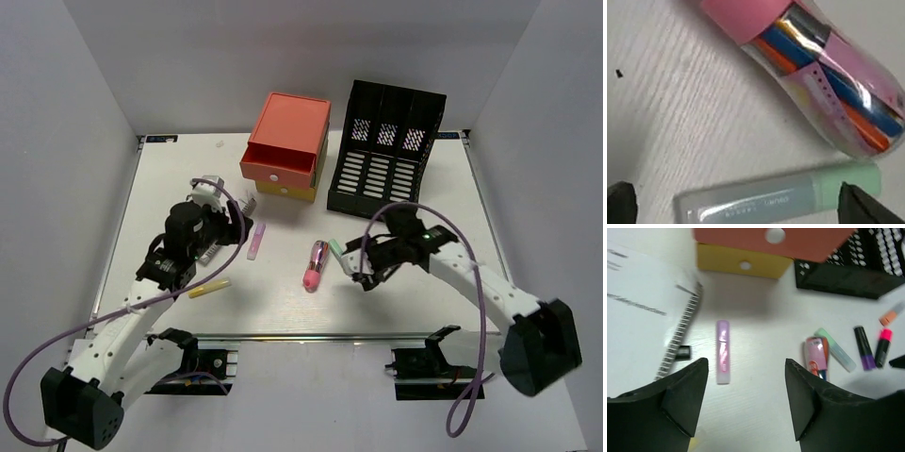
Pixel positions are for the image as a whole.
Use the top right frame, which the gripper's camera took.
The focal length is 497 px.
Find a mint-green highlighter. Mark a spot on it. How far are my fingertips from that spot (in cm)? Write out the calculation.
Where the fingertips would meet: at (735, 195), depth ≈ 14.9 cm
Mint-green highlighter: at (775, 199), depth ≈ 26.5 cm
Ahead = object depth - fingertip depth = 26.5 - 14.9 = 11.6 cm
Right of the fingertips ≈ 1.6 cm
Down from the fingertips ≈ 1.5 cm
Total distance = √(ahead² + right² + down²) = √(11.6² + 1.6² + 1.5²) = 11.8 cm
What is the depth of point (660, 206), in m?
0.253
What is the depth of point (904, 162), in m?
0.316
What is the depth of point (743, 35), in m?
0.232
